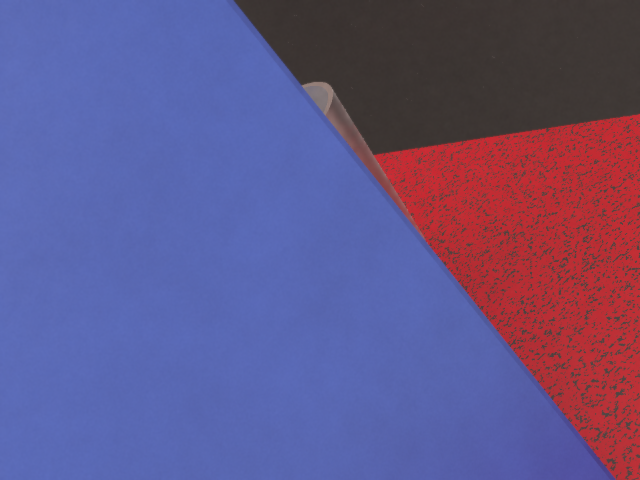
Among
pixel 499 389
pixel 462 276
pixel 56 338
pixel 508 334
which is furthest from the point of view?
pixel 462 276

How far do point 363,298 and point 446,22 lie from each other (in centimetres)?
77.1

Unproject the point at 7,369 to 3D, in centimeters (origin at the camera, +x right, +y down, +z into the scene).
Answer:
(-8.4, 3.5, 34.0)

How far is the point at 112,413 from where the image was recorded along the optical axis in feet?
1.174

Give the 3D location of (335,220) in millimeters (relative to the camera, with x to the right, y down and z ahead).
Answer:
(5, -6, 390)

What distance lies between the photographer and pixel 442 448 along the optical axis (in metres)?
0.421

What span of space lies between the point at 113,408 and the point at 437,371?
4.49 inches

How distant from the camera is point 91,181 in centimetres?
34.7

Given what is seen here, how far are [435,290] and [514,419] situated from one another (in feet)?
0.194

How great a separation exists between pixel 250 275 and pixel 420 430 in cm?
8.5

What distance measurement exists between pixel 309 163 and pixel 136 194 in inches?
2.25

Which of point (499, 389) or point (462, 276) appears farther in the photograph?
point (462, 276)

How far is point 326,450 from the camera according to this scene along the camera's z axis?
0.397 metres

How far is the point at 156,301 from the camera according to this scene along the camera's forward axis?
1.185 feet

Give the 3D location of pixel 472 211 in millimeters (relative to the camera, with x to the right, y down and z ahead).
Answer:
(84, -16, 692)

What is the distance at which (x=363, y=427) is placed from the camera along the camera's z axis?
40.3cm

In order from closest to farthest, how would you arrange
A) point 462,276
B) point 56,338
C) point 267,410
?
point 56,338 → point 267,410 → point 462,276

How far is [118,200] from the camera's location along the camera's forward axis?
1.155ft

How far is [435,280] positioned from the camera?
0.412m

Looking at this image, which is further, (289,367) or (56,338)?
(289,367)

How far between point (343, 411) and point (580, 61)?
2.441 feet

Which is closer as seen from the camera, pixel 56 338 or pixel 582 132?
pixel 56 338

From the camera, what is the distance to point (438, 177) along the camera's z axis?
744 mm
